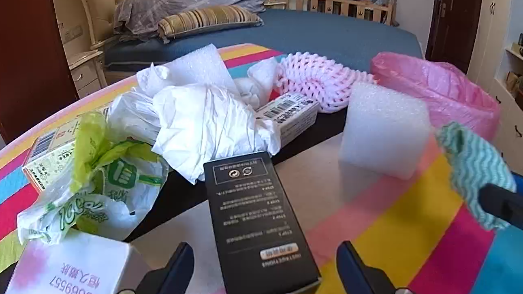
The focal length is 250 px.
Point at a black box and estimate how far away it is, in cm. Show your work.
Position in the image: (259, 229)
Edges: (216, 245), (300, 226)
Size in pixels = √((300 − 216)² + (245 − 226)²) = 86 px
Actual size ≈ 3.8 cm
Distance from the camera = focal length × actual size ÷ size in pixels = 250 × 3.8 ÷ 86 = 11.0 cm
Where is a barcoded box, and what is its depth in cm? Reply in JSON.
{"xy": [289, 116], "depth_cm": 20.1}
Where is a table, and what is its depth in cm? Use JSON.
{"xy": [408, 253], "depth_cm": 13.8}
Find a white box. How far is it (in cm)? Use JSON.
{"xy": [68, 275], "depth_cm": 9.1}
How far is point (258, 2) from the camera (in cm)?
177.5
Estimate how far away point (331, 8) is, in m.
2.53
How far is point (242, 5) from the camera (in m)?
1.62
